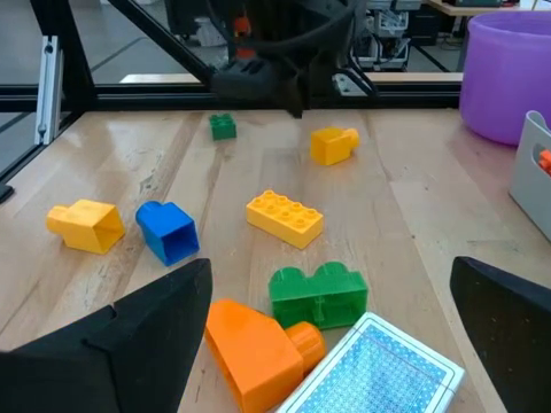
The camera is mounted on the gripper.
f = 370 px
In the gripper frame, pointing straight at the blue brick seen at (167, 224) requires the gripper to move down.
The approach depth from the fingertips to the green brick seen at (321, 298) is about 11 centimetres.
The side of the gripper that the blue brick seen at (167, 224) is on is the left.
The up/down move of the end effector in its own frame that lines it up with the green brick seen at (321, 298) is 8 centimetres down.
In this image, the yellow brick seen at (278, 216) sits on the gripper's left.
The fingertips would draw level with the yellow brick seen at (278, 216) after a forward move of 20 centimetres.
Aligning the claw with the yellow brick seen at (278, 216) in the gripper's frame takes 3 centimetres to the left and 6 centimetres down.
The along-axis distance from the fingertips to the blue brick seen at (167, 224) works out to 17 centimetres.
